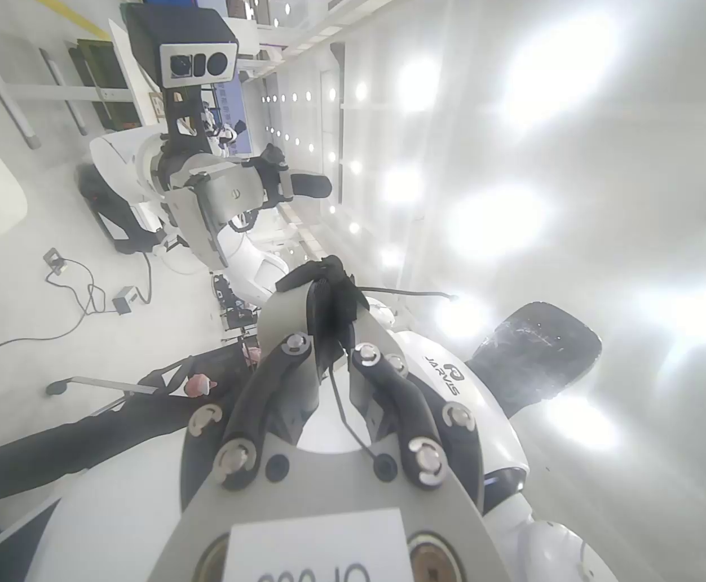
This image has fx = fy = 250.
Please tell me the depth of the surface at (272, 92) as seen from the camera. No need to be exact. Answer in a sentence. From the lens, the surface at (272, 92) is about 631 centimeters away.
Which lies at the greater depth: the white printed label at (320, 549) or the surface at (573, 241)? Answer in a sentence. Between the white printed label at (320, 549) and the surface at (573, 241), the object deeper in the scene is the surface at (573, 241).
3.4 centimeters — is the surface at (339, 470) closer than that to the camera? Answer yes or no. no
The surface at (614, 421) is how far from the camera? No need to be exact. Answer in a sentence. Measured from the camera, the surface at (614, 421) is 316 centimeters away.
